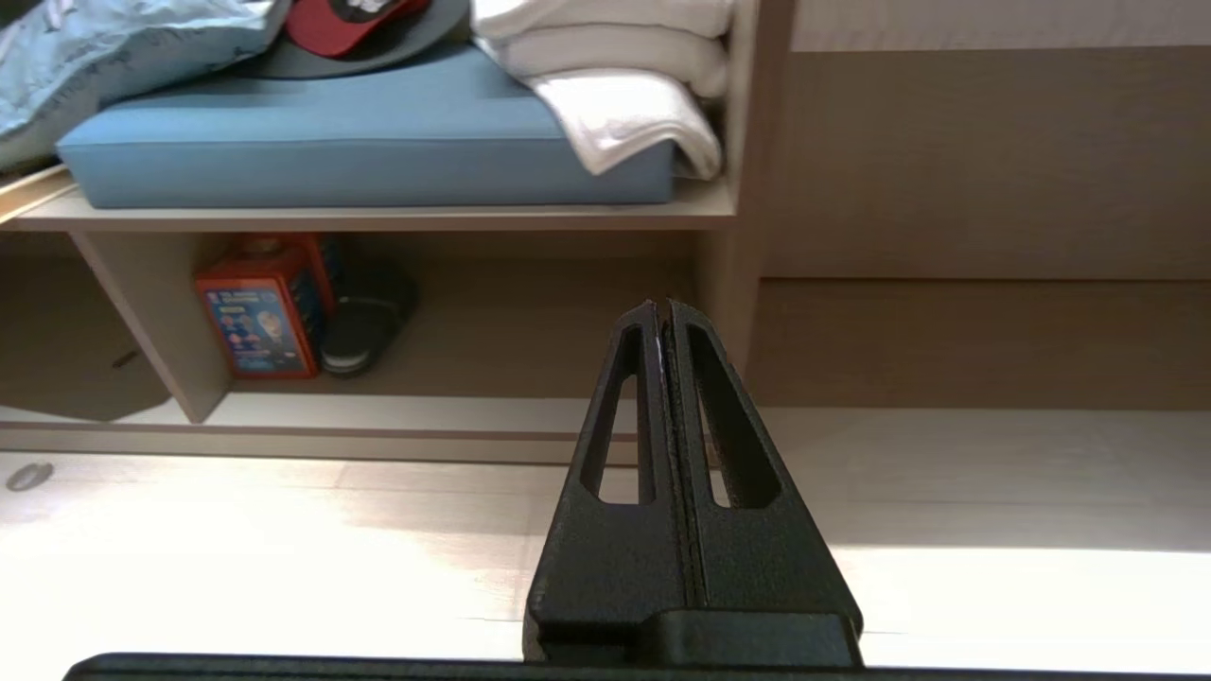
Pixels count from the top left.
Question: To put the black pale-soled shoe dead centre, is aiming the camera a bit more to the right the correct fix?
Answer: No

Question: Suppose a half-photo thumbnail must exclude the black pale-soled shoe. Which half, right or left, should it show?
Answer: Right

